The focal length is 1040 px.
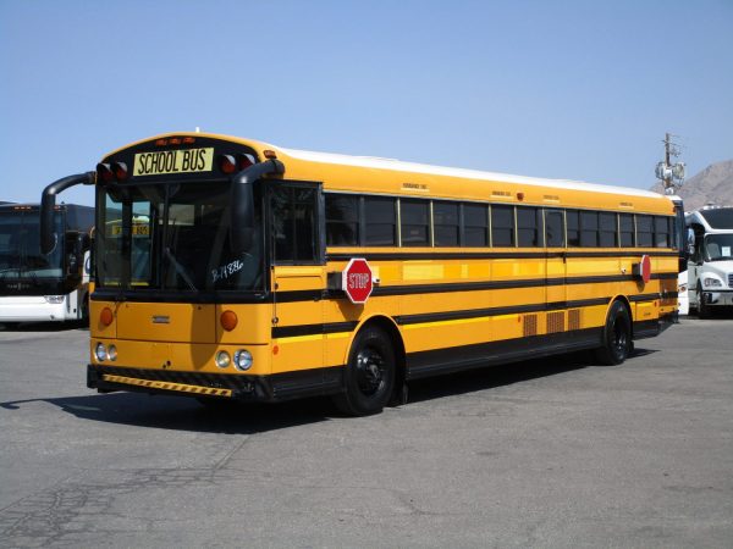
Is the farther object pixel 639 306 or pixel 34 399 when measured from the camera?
pixel 639 306

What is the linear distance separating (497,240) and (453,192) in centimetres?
119

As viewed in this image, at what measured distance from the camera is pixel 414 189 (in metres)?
11.2

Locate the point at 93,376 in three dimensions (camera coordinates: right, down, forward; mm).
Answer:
(-2674, 999, 10203)

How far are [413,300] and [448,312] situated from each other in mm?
780

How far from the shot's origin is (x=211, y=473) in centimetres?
766

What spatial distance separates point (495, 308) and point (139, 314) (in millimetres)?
4650

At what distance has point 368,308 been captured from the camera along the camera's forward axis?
10.4m

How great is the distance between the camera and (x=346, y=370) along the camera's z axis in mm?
10102

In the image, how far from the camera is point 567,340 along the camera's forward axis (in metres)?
14.4

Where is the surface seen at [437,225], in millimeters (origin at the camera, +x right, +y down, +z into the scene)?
(795, -550, 11586)

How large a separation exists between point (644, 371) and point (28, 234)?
16.2 metres

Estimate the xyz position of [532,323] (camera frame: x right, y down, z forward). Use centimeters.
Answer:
(214, 64, 1345)

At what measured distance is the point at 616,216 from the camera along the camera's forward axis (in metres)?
15.7

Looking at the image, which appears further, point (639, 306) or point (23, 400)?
point (639, 306)

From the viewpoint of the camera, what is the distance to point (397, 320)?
10.9 metres

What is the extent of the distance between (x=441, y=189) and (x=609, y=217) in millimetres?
4749

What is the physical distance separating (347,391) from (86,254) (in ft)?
55.8

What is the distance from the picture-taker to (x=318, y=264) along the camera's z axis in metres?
9.81

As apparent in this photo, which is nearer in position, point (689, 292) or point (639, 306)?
point (639, 306)

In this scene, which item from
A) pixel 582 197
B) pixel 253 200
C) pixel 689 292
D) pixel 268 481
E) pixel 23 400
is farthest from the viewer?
pixel 689 292

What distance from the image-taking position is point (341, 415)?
34.7ft

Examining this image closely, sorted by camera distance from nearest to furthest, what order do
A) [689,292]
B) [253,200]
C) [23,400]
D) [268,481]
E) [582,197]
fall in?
[268,481] < [253,200] < [23,400] < [582,197] < [689,292]
